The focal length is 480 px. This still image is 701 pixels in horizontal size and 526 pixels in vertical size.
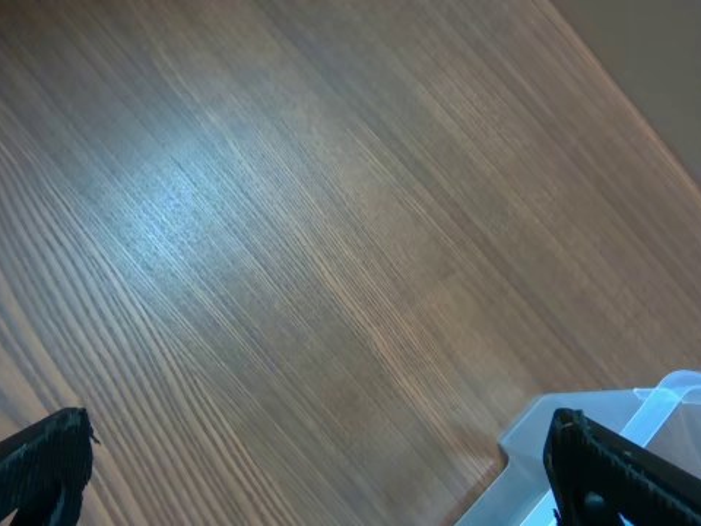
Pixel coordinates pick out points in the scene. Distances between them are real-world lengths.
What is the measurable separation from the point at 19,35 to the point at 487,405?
47.8 centimetres

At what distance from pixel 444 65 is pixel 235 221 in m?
0.250

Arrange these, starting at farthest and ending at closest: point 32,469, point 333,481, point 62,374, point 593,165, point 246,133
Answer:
point 593,165 > point 246,133 > point 333,481 > point 62,374 > point 32,469

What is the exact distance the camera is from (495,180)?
1.440ft

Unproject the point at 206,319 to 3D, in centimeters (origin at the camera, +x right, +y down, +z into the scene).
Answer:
(-10.8, 4.2, 35.0)

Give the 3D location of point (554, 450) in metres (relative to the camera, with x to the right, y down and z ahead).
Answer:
(0.040, 0.037, 0.095)

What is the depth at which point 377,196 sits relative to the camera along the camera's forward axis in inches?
16.00

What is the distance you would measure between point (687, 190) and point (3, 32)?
2.088 ft

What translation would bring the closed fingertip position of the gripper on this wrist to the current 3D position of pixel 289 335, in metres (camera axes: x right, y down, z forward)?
(-0.041, 0.022, 0.268)

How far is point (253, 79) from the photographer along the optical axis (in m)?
0.401

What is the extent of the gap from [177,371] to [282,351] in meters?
0.078

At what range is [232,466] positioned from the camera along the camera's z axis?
0.334 metres

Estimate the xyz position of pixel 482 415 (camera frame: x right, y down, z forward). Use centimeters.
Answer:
(10.6, 12.3, 38.9)

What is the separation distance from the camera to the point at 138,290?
1.121 ft

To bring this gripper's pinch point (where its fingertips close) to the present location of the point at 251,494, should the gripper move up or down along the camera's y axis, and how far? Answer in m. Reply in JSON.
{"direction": "down", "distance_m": 0.131}

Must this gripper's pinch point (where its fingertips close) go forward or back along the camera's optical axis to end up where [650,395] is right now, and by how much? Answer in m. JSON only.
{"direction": "forward", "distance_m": 0.190}

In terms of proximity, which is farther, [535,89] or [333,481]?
[535,89]

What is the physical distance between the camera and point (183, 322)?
0.345m

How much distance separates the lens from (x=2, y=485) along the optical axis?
0.218 ft

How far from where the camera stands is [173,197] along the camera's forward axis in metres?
0.363

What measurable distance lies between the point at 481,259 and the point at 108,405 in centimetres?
31.6

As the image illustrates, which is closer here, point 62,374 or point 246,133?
point 62,374

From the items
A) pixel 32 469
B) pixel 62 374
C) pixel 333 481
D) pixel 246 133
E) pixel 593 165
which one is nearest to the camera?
pixel 32 469

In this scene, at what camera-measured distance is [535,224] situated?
0.439 m

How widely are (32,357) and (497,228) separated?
1.251 feet

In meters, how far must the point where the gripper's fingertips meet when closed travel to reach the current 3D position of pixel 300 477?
0.279

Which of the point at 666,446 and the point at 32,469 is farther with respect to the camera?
the point at 666,446
